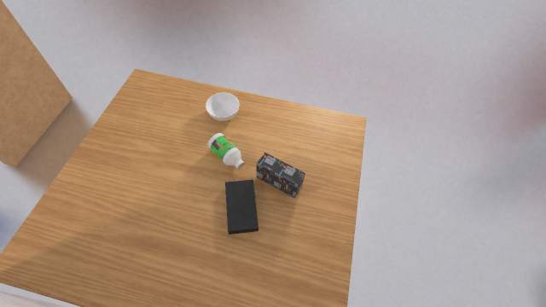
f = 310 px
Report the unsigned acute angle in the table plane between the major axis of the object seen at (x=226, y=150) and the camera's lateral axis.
46 deg
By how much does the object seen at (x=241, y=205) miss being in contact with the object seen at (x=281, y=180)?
25 mm
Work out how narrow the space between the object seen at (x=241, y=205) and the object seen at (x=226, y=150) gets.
44 mm
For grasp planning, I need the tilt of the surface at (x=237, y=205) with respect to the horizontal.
0 deg
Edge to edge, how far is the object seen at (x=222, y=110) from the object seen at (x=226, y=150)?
64 mm
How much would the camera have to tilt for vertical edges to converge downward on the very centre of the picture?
33 deg
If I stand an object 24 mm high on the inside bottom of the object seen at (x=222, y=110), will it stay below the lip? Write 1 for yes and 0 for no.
1
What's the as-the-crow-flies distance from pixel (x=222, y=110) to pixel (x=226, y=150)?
234 mm
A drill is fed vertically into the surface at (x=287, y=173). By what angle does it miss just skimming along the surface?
89 deg
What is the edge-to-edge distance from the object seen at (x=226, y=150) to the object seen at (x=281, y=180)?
52 mm
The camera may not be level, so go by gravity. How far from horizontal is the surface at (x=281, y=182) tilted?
90 deg
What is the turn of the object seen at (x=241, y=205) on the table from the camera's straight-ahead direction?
11 deg
